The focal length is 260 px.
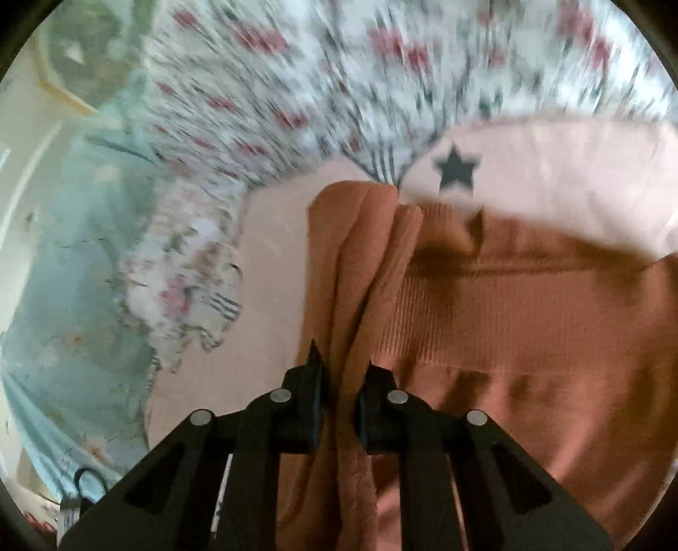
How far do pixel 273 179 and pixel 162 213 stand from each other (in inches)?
11.10

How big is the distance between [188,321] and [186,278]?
98mm

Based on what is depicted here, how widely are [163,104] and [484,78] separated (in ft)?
1.501

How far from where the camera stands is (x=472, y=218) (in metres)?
0.177

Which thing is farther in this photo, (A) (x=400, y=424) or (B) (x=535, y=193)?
(B) (x=535, y=193)

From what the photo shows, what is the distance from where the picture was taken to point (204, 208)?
46.4cm

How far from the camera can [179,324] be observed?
0.499 metres

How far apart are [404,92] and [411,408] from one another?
0.241m

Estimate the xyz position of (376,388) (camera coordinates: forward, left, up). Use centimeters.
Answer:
(8.7, -1.5, -3.9)

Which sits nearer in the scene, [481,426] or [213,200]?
[481,426]

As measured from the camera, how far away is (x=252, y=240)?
423mm

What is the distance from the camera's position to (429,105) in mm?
184

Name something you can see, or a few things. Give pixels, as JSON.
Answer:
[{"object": "pink garment", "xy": [551, 170]}, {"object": "orange garment", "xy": [530, 322]}, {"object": "light blue cloth", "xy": [72, 297]}]

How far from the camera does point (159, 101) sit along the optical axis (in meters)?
0.289

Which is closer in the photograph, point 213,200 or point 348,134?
point 348,134

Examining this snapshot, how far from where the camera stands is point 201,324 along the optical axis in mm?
499

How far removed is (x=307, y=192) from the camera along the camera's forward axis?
352 millimetres

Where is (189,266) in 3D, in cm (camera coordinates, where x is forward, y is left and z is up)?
(48.0, 30.4, 2.6)
